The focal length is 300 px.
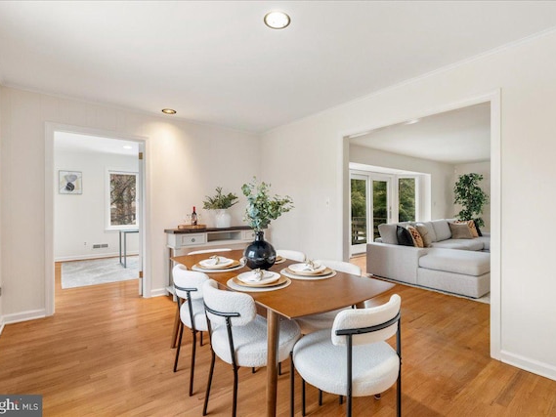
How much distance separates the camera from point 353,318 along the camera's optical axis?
1.22 m

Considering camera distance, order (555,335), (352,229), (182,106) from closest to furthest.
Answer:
1. (555,335)
2. (182,106)
3. (352,229)

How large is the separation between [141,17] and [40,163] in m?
2.27

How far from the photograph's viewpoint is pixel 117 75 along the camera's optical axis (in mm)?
2756

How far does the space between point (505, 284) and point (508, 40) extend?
178 centimetres

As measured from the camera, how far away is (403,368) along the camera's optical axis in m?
2.15

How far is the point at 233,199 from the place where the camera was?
448 centimetres

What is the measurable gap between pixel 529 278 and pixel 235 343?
2.07 m

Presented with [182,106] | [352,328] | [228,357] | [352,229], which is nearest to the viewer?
[352,328]

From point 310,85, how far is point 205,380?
2.70 metres

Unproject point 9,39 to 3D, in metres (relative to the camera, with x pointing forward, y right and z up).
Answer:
(2.18, -1.92, 1.21)

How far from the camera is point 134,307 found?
353 centimetres

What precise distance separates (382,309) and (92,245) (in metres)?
7.11

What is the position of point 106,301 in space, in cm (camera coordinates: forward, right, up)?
(376, -213, -116)

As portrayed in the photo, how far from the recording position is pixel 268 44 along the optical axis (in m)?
2.20

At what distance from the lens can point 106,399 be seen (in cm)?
185

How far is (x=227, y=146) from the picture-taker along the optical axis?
459 cm

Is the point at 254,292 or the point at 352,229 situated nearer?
the point at 254,292

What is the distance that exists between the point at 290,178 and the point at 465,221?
4.63m

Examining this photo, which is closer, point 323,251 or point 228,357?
point 228,357

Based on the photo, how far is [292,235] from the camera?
4358 millimetres

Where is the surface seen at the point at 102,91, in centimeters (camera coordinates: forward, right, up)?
(315, -183, 122)

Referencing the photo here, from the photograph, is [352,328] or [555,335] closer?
[352,328]
